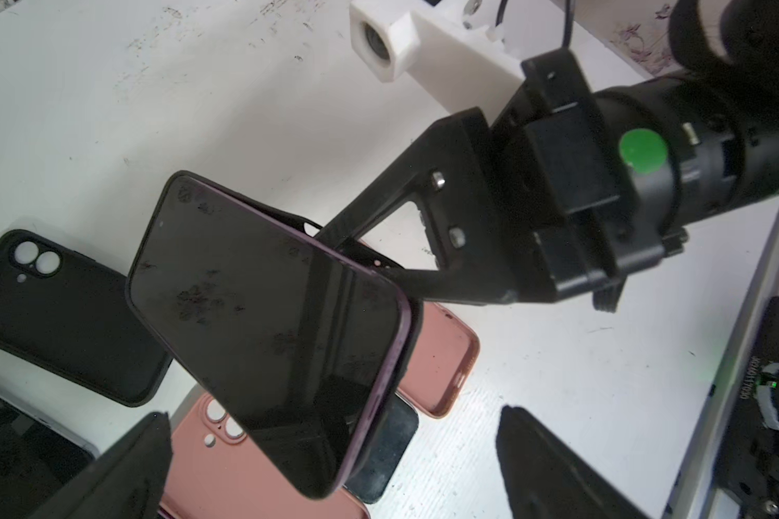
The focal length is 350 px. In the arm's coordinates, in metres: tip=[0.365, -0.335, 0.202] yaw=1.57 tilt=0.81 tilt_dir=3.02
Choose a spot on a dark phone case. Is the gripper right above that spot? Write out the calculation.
Dark phone case: at (62, 319)
Going straight down, the gripper lands at: (329, 413)
Error right in the image ~ -0.184 m
Error up in the image ~ 0.045 m
Image right, in the arm's axes = (cos(yaw), sin(yaw)) = (cos(1.57), sin(1.57)) = (0.001, 1.000)
Image up, in the arm's axes = (-sin(yaw), cos(yaw)) = (-1.000, 0.001)
Move = error right * image right + error up * image up = -0.184 * (0.001, 1.000) + 0.045 * (-1.000, 0.001) = (-0.045, -0.184) m
Target = tip + move = (0.365, -0.335) + (-0.045, -0.184) = (0.320, -0.519) m
Distance to move = sqrt((-0.045)**2 + (-0.184)**2) = 0.189 m
Lined up (within 0.02 m)? 0.189 >= 0.02, so no
